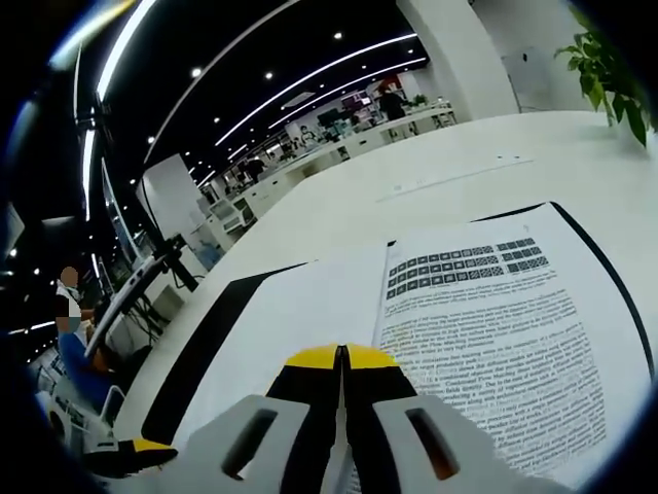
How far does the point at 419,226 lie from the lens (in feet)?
0.740

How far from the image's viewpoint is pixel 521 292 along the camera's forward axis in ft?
0.318

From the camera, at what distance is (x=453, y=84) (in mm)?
1648

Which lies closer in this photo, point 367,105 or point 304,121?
point 367,105

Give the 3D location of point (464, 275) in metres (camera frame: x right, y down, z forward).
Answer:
(0.089, 0.016, 0.134)

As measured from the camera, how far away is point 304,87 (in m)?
4.681

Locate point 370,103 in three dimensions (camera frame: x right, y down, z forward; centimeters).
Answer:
(75.4, -339.7, 409.4)

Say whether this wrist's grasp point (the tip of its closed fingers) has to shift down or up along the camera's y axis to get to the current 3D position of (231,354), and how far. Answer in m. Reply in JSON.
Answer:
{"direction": "down", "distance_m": 0.045}

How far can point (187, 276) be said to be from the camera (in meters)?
0.502

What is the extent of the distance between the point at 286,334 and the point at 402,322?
10.2cm

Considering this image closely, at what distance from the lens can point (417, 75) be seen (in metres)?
4.584

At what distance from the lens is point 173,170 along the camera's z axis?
348.0cm

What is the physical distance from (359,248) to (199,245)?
4345 millimetres

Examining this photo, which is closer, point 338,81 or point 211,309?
point 211,309

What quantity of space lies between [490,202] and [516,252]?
104 millimetres

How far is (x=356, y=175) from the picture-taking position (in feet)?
1.867

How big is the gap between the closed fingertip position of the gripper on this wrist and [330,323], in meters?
0.039

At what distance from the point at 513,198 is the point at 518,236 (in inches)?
3.40

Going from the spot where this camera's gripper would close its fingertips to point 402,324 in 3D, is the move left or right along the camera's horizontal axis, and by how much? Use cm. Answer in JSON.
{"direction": "right", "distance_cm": 3.7}

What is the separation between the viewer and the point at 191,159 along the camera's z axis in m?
4.347

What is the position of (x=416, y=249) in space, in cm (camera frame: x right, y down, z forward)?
(6.9, -0.2, 18.2)

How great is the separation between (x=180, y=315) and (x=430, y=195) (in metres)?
0.521

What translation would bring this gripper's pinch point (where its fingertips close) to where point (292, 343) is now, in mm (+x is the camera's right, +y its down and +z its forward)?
(-41, 13, 39)

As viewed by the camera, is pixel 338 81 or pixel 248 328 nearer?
pixel 248 328

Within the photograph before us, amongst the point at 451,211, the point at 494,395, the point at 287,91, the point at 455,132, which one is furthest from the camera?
the point at 287,91

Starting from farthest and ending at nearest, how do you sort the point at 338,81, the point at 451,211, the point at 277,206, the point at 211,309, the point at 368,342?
the point at 338,81 > the point at 277,206 > the point at 211,309 > the point at 451,211 > the point at 368,342

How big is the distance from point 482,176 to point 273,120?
6.452 metres
